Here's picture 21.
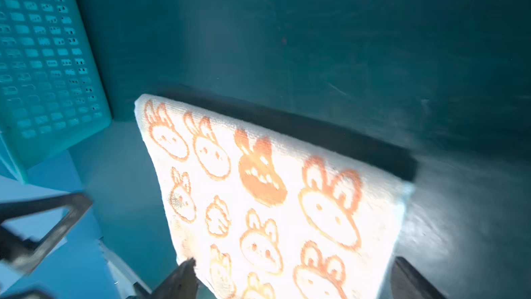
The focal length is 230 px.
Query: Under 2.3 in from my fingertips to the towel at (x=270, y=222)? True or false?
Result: False.
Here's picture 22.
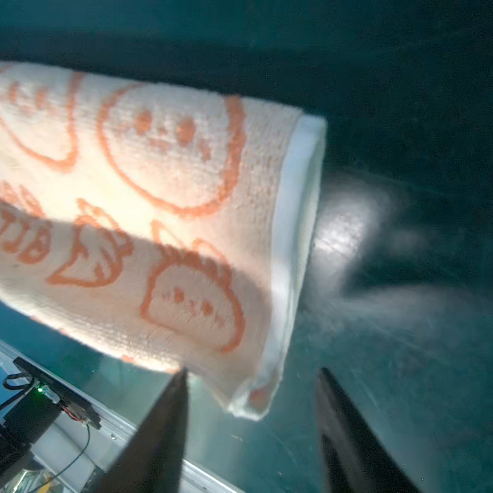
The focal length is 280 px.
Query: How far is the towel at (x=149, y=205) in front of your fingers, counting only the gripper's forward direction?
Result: 1.0 in.
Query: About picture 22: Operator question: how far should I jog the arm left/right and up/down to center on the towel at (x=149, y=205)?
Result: 1.2 in to the left, then 2.1 in up.
